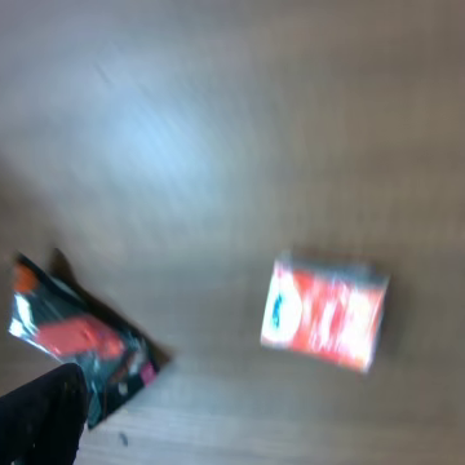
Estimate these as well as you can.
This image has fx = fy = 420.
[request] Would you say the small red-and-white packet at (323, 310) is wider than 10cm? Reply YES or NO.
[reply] NO
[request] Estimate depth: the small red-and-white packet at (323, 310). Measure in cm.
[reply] 25.2cm
